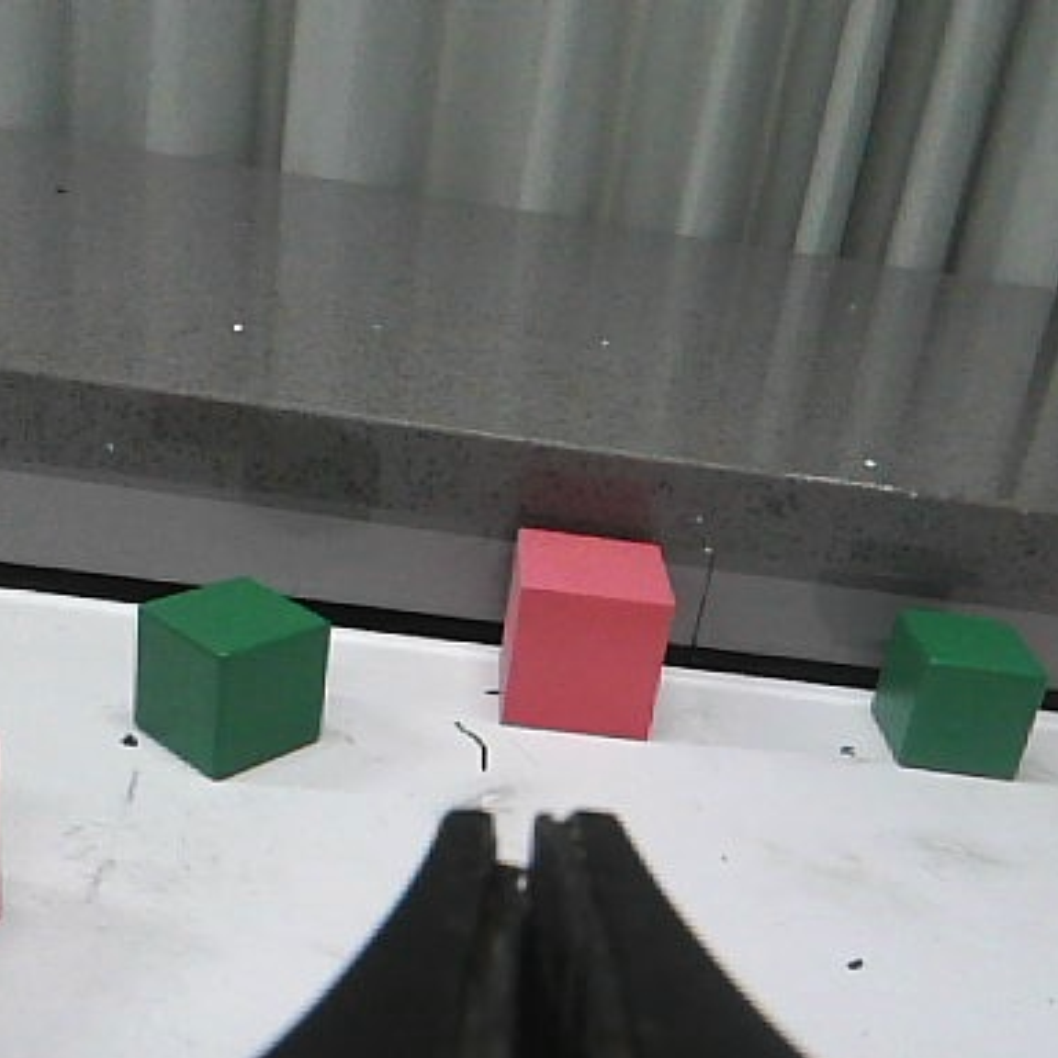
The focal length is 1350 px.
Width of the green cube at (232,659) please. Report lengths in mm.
It measures about 64 millimetres.
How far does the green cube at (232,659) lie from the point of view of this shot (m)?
Around 0.446 metres.
